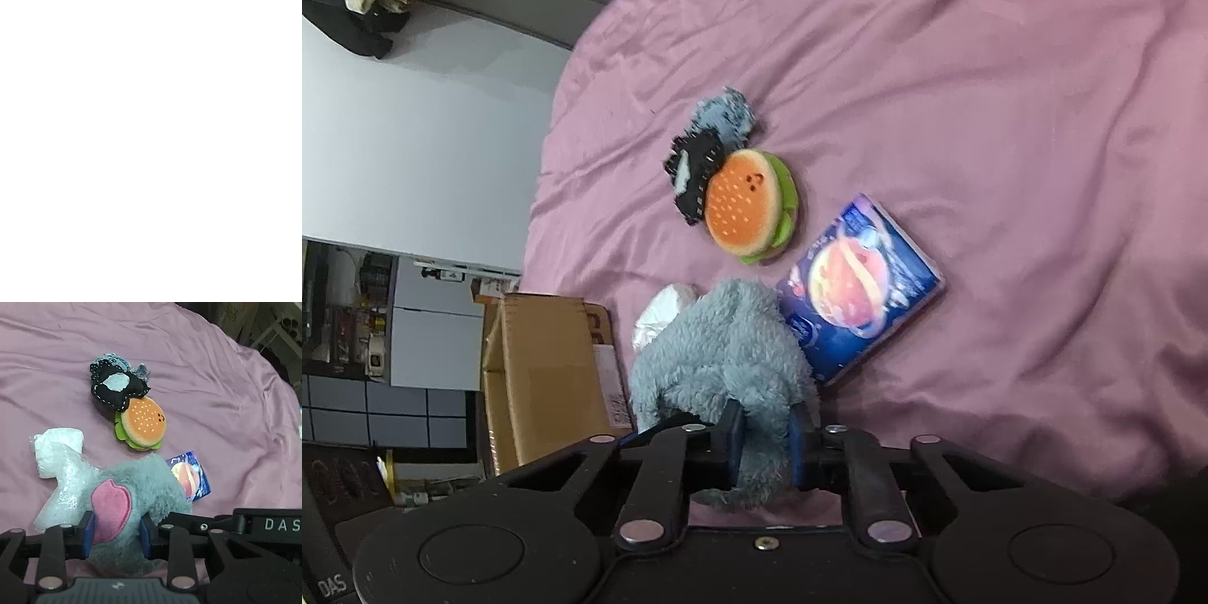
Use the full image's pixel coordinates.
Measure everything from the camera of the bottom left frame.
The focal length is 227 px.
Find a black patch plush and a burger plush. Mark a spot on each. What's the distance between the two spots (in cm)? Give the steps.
Black patch plush: pixel (117, 387), depth ≈ 21.9 cm
Burger plush: pixel (144, 427), depth ≈ 21.7 cm
Difference across the image ≈ 4.9 cm
Depth difference = 21.9 - 21.7 = 0.2 cm
Distance = √(difference across the image² + depth difference²) = √(4.9² + 0.2²) = 4.9 cm
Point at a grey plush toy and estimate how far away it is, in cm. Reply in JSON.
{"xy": [144, 485], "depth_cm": 14.2}
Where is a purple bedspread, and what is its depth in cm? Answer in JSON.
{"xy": [28, 351], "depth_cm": 24.9}
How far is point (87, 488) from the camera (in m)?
0.159
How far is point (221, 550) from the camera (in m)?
0.075
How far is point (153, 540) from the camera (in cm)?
10.2
